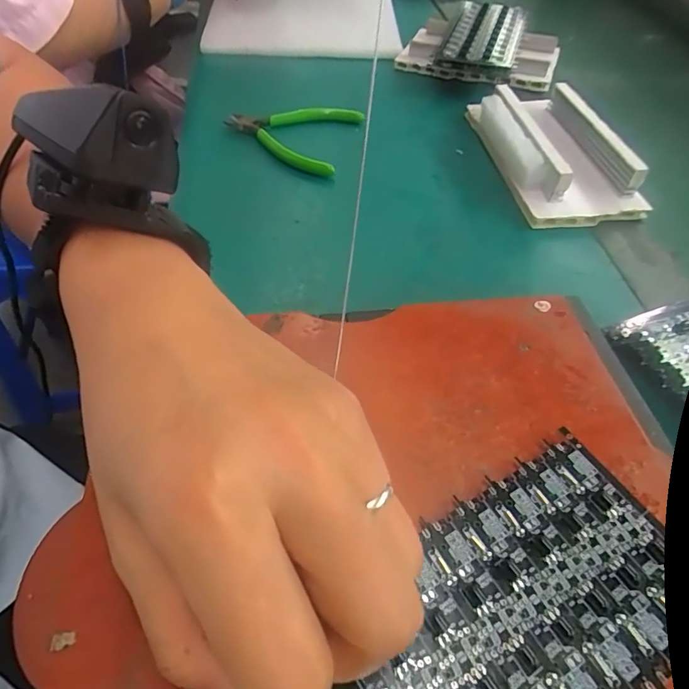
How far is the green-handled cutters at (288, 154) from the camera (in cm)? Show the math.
Edges: (224, 122), (363, 122)
True size ≈ 12.0 cm
Size in the image = 363 − 224 = 139 px
Focal length ≈ 480 px
Depth = focal length × true size / size in the image = 480 × 12.0 / 139 = 41.4 cm
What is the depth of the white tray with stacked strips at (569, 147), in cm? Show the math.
Edges: (467, 107), (651, 209)
True size ≈ 17.2 cm
Size in the image = √((651 − 467)² + (209 − 107)²) = 210 px
Depth = focal length × true size / size in the image = 480 × 17.2 / 210 = 39.3 cm
